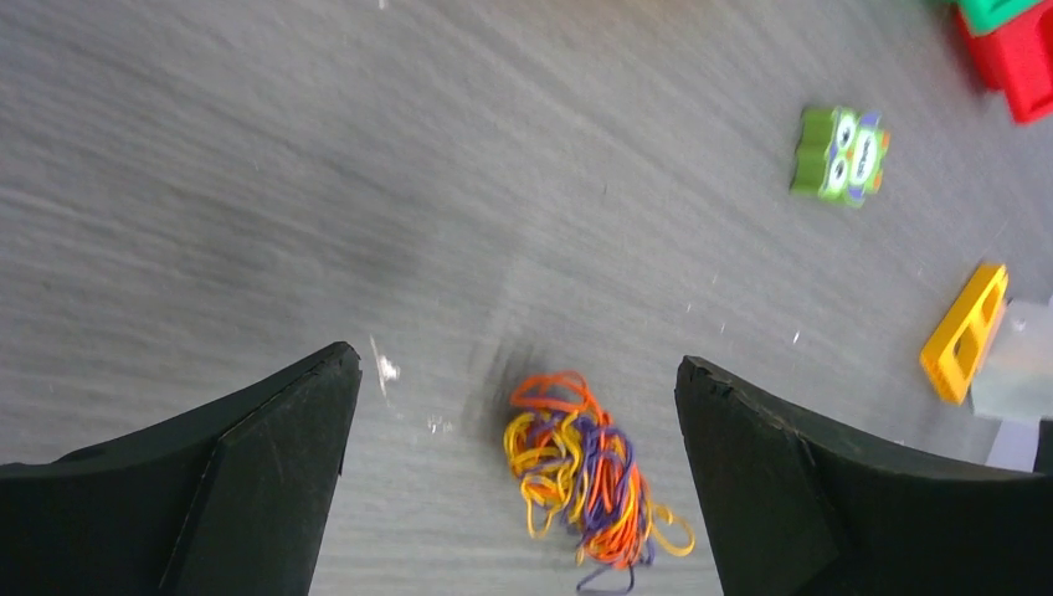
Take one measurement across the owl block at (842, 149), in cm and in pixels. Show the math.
Physical size: about 5.2 cm
Edges: (833, 202), (849, 109)
Apparent size = sqrt((849 - 833)^2 + (202 - 109)^2) = 94 px
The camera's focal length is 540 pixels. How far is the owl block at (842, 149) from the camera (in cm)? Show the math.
Distance from the camera = focal length * physical size / apparent size = 540 * 5.2 / 94 = 29.9 cm
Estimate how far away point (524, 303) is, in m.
0.230
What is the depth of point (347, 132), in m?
0.177
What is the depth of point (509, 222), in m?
0.218
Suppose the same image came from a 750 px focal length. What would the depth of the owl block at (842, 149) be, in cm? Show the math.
Distance from the camera = focal length * physical size / apparent size = 750 * 5.2 / 94 = 41.5 cm
